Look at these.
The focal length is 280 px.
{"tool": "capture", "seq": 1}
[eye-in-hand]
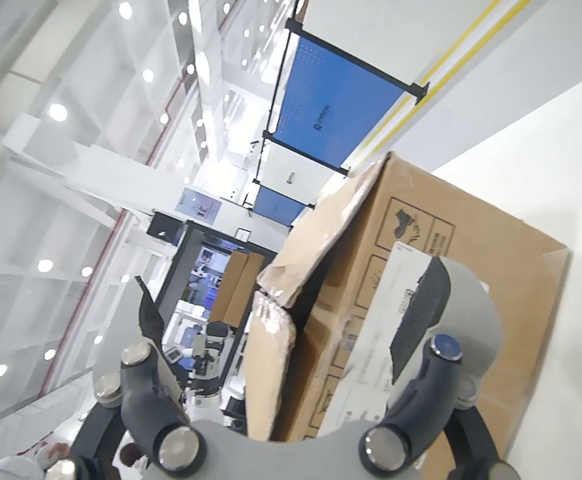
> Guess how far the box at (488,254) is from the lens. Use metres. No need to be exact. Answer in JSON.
{"answer_m": 0.2}
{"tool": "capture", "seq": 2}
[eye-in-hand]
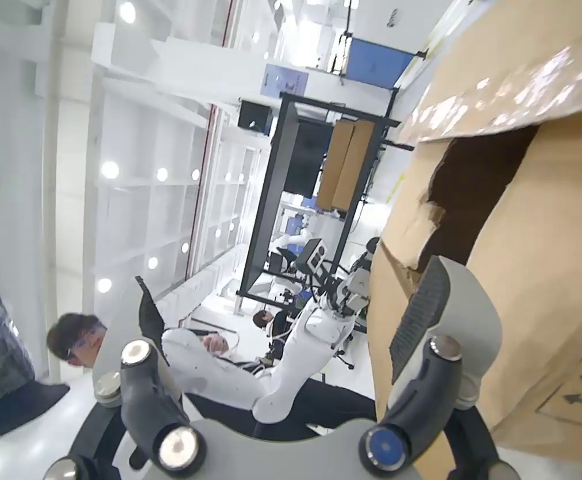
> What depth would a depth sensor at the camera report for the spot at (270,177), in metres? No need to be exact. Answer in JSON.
{"answer_m": 1.0}
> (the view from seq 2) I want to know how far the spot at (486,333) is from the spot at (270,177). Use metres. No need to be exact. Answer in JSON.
{"answer_m": 1.0}
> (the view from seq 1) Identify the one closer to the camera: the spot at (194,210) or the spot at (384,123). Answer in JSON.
{"answer": "spot at (384,123)"}
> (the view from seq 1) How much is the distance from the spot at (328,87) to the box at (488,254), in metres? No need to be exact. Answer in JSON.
{"answer_m": 2.6}
